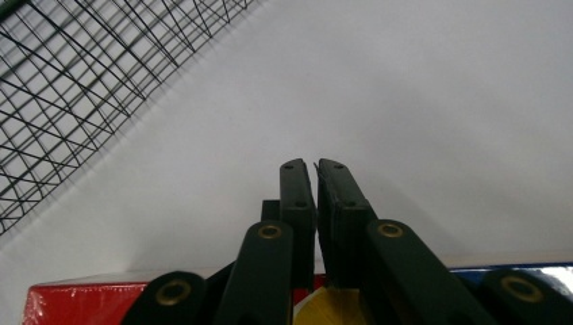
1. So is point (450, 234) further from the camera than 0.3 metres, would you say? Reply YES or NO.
NO
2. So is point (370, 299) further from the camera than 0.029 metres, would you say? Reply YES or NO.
YES
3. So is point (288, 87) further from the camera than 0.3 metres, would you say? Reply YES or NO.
NO
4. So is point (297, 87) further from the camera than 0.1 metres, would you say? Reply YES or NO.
YES
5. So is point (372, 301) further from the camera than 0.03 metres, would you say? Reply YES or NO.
YES
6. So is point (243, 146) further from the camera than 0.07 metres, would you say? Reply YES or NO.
YES
